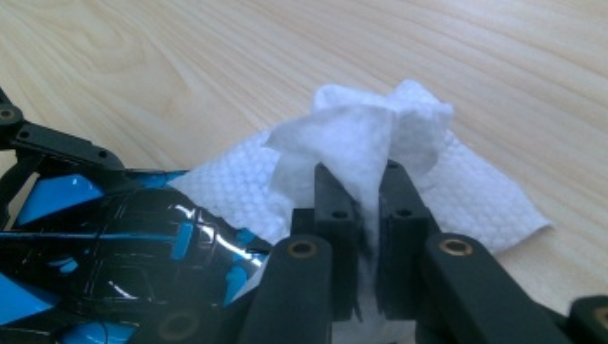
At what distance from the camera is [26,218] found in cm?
14.2

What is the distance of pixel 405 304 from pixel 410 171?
0.041 m

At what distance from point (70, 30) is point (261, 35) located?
15.3 cm

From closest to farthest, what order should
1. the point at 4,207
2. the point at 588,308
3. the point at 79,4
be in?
the point at 588,308, the point at 4,207, the point at 79,4

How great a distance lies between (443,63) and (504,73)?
2.6 centimetres

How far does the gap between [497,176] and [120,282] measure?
0.119 m

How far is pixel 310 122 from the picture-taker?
95 mm

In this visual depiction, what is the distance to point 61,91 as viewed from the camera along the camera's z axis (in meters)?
0.230

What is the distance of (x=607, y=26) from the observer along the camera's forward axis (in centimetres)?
15.5

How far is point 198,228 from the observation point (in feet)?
0.372

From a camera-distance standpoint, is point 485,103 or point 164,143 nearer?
point 485,103

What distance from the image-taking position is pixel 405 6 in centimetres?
19.4

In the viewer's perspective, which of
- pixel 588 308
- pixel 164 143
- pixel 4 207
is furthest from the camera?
pixel 164 143

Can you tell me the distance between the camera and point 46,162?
5.80 inches

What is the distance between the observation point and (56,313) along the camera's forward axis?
11.6cm

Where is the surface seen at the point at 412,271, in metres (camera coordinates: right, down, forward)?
(0.022, 0.020, 0.076)

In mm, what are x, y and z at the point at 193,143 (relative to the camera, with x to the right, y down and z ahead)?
(-51, -13, 178)

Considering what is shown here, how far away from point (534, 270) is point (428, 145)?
0.054 m

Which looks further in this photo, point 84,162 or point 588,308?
point 84,162

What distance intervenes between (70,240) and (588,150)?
0.582ft

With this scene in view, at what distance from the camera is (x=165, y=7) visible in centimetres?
25.3

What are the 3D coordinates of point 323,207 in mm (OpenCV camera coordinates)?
(4, 7, 80)

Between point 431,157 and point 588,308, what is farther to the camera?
point 431,157
